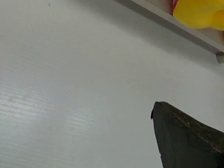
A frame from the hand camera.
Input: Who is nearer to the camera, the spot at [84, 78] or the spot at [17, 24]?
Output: the spot at [17, 24]
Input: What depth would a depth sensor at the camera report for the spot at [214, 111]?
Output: 58.4 centimetres
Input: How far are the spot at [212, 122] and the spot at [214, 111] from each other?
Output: 2.3 centimetres
